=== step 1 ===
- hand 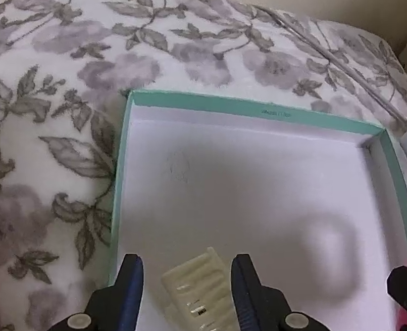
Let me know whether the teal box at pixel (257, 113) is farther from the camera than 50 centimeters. nope
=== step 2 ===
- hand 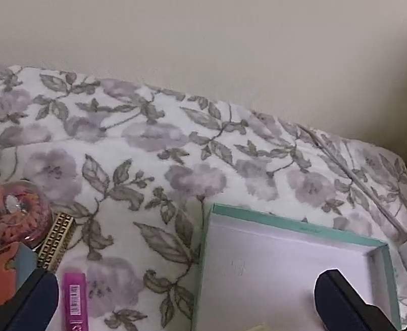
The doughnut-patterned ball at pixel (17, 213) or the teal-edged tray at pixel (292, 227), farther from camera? the teal-edged tray
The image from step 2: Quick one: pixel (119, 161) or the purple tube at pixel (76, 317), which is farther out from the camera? pixel (119, 161)
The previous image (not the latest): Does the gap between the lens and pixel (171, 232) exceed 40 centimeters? nope
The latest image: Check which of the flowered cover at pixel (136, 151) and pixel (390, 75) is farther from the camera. pixel (390, 75)
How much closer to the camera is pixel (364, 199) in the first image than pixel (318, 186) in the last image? 15.0 centimeters
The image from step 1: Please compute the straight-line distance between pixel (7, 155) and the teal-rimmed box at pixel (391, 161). ~32.1 centimeters
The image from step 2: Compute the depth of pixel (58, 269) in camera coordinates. ~24.3 centimeters
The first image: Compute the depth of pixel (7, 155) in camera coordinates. ~19.8 centimeters
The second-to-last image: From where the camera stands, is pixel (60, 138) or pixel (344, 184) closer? pixel (60, 138)
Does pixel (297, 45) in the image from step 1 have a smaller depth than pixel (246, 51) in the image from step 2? yep
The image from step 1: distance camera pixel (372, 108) ~31.6 centimeters
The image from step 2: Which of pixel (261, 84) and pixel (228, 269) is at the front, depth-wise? pixel (228, 269)
